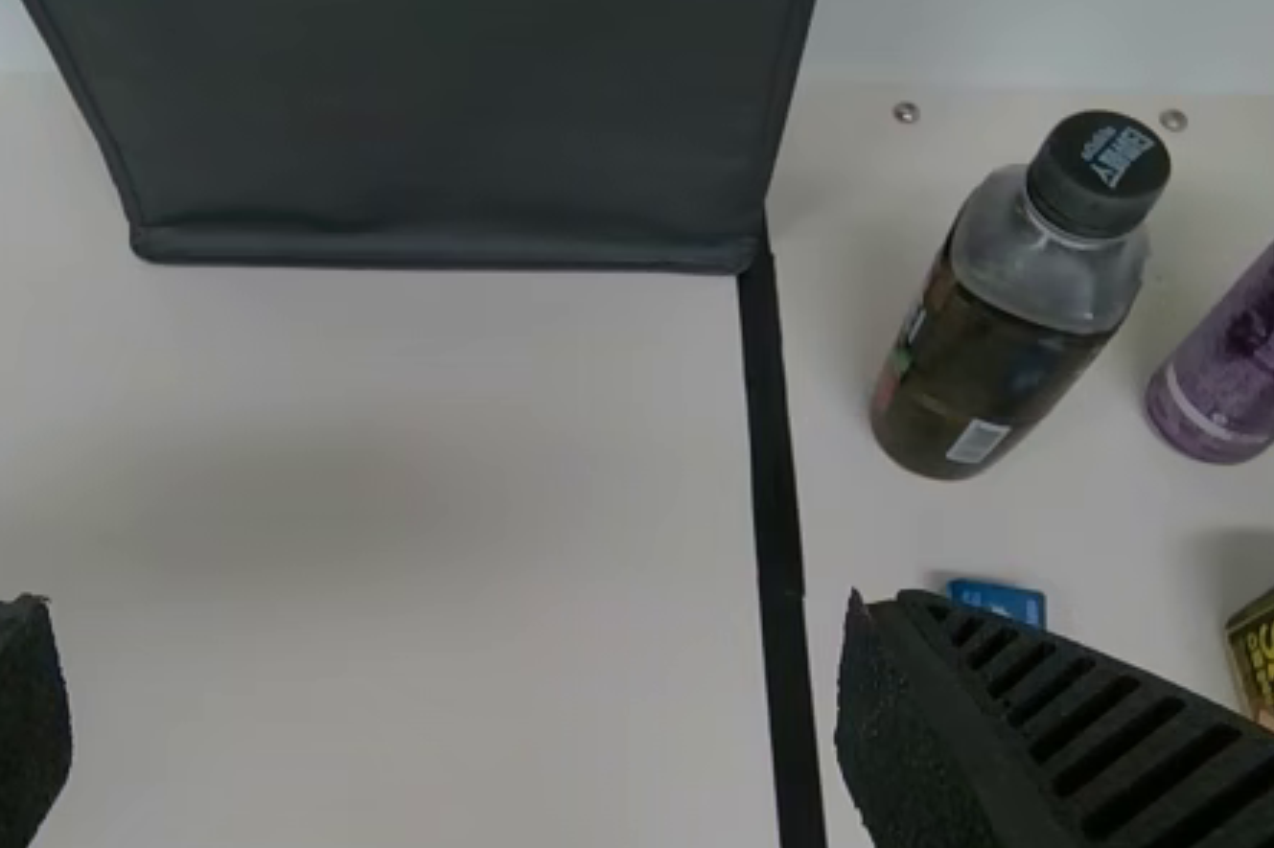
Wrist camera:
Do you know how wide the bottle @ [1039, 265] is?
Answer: 0.066 m
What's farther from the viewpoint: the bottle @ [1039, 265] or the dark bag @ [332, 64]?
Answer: the dark bag
